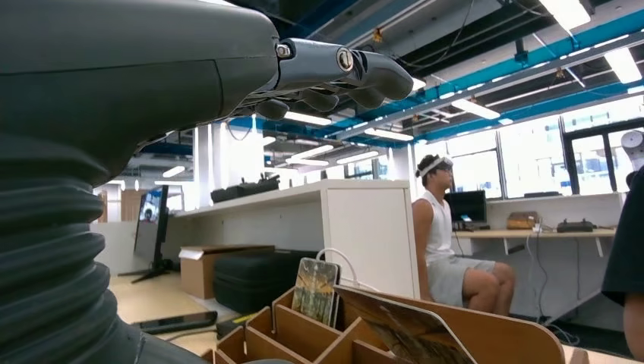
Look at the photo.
What distance is the spot at (444, 162) from the camera at? Tell me briefly. Answer: From the lens, the spot at (444, 162) is about 2.18 m away.
